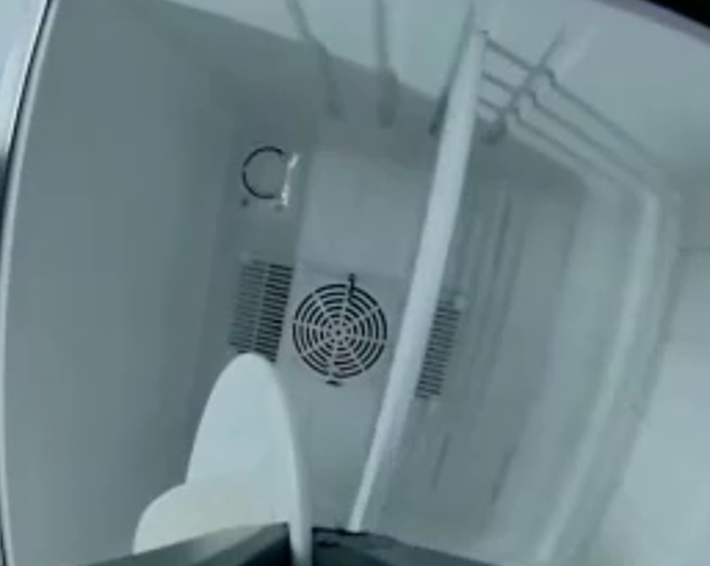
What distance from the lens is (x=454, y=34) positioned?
18.4cm

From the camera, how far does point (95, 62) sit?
175 mm

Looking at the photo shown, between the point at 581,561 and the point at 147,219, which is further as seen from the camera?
the point at 581,561

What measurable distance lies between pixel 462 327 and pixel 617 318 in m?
0.14

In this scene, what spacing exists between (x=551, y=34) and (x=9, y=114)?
245mm

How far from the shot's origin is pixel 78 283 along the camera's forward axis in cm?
20.1

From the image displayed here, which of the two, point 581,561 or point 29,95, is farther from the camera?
point 581,561

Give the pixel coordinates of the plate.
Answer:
(250, 434)

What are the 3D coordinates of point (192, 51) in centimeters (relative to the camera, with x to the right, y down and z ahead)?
(-9.7, -14.7, 23.2)

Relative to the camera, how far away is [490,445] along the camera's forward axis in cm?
35.4

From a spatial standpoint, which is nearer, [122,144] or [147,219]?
[122,144]

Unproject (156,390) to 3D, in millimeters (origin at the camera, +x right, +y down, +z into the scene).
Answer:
(-160, 86, 304)

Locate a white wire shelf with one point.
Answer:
(437, 269)

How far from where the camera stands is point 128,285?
24.7cm

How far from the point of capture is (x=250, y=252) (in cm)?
35.9

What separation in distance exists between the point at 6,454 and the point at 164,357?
15.3cm

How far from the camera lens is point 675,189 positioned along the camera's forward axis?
27.7 centimetres

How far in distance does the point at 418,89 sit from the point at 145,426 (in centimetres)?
31.6

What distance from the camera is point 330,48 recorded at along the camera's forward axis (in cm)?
21.7
